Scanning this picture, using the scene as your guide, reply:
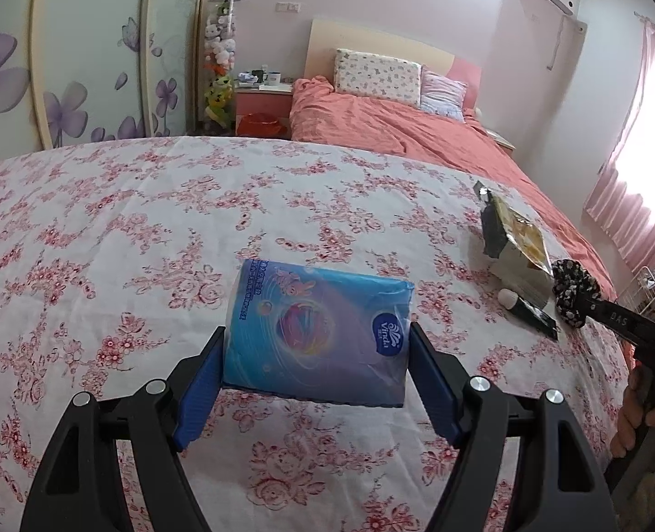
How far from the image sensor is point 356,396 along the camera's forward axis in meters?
0.095

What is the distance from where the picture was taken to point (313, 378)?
9.5 centimetres

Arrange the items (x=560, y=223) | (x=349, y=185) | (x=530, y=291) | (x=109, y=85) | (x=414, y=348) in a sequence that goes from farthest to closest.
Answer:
(x=560, y=223) → (x=109, y=85) → (x=349, y=185) → (x=530, y=291) → (x=414, y=348)

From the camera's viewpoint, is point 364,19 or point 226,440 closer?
point 226,440

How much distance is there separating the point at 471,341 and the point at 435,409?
0.122m

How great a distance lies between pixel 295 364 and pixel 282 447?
0.057m

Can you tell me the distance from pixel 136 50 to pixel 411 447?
173.4 cm

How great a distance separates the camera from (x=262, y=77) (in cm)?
171.1

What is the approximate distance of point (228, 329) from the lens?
9.9 centimetres

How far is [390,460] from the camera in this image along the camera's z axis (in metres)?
0.118

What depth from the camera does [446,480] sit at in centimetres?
11.0

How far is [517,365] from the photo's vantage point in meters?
0.169

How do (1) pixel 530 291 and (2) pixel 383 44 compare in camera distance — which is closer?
(1) pixel 530 291

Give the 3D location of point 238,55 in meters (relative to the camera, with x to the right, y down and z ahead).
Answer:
(-0.680, -1.632, 1.660)

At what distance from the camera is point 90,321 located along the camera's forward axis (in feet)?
0.430

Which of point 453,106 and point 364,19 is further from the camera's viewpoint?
point 453,106

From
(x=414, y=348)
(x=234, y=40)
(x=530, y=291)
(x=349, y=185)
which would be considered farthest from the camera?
(x=234, y=40)

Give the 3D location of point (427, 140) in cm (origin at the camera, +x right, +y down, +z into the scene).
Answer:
(53.1, -65.6, 131.6)

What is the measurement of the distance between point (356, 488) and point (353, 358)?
75mm

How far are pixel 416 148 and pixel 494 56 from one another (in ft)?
6.012

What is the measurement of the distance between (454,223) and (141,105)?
166.4 centimetres

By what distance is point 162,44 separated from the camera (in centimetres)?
104.8

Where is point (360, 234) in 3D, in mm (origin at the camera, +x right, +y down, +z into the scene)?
(28, -27, 237)
